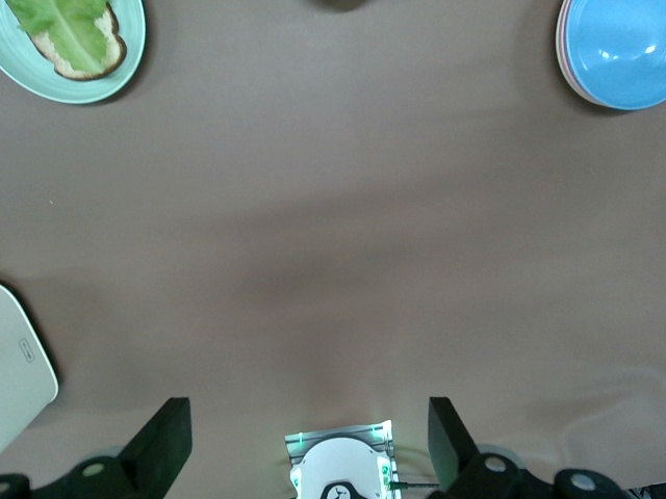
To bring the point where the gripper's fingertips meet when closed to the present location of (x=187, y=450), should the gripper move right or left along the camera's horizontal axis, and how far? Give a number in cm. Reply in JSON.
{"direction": "left", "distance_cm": 4.4}

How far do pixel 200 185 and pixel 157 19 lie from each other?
0.210 metres

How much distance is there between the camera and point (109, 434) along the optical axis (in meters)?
0.707

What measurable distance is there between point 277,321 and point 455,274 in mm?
292

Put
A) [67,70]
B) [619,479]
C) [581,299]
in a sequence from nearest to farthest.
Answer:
1. [67,70]
2. [581,299]
3. [619,479]

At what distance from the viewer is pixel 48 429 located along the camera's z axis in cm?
69.6

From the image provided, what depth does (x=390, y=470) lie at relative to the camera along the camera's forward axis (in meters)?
0.751

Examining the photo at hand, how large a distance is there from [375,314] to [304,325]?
11.6 centimetres

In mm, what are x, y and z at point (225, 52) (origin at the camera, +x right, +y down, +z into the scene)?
(-142, -258, 513)

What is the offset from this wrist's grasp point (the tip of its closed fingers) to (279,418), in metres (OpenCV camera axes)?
(-0.091, 0.230, 0.549)

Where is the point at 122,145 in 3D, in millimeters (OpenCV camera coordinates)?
(-291, -148, 544)

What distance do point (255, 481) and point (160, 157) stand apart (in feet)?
2.004

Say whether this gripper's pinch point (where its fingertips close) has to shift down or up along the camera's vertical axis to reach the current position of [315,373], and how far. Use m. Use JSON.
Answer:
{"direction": "down", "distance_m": 0.141}

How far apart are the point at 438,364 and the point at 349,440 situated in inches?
8.48

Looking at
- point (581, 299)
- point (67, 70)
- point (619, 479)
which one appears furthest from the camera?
point (619, 479)

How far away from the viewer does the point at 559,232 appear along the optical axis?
0.620m

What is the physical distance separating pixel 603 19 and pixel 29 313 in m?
0.914

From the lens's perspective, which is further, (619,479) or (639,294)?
(619,479)

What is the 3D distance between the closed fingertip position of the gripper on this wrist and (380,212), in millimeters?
453

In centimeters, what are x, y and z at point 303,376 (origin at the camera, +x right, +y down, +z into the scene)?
(-5.6, 20.9, 68.5)

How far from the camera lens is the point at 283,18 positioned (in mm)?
503

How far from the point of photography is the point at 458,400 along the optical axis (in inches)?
28.34

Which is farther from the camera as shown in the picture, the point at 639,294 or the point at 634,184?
the point at 639,294

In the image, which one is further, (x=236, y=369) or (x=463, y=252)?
(x=236, y=369)

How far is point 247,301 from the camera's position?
63.3cm

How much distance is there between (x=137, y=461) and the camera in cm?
11.4

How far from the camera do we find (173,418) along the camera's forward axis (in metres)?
0.134
